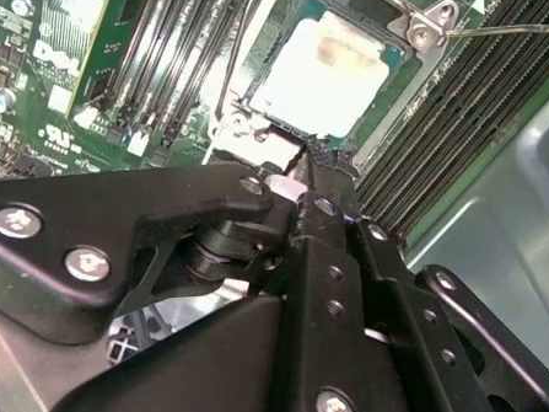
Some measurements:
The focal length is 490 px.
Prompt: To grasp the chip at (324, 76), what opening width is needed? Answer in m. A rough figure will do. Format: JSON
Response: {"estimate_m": 0.04}

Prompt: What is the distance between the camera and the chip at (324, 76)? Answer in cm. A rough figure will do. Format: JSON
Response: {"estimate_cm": 20}

